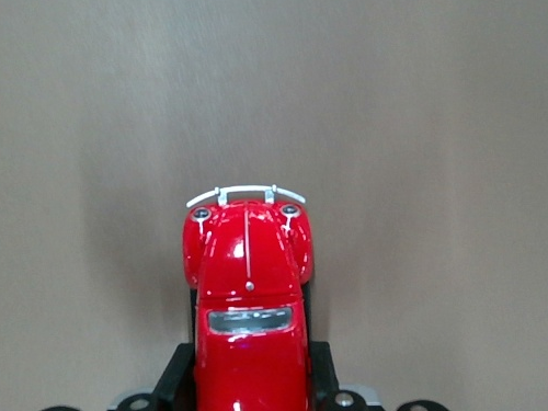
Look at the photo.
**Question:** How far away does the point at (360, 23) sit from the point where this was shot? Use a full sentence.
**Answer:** The distance from the camera to the point at (360, 23) is 16.6cm.

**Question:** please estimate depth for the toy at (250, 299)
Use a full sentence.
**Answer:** From where the picture was taken, the toy at (250, 299) is about 12.7cm away.

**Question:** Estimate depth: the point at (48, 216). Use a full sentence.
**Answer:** From the viewpoint of this photo, the point at (48, 216) is 15.8cm away.

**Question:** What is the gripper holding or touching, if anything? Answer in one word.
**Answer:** car

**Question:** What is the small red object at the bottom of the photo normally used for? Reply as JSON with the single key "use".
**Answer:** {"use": "playing with"}

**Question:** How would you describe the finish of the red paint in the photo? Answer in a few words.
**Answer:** smooth and glossy

